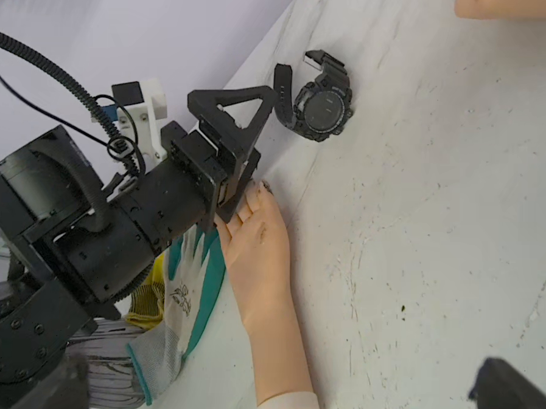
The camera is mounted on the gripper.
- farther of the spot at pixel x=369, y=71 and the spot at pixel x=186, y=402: spot at pixel x=186, y=402
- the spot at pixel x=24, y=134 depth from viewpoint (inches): 24.8
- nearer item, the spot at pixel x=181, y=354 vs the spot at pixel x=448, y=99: spot at pixel x=448, y=99
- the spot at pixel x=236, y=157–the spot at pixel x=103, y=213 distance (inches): 4.0
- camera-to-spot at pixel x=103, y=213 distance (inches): 11.6
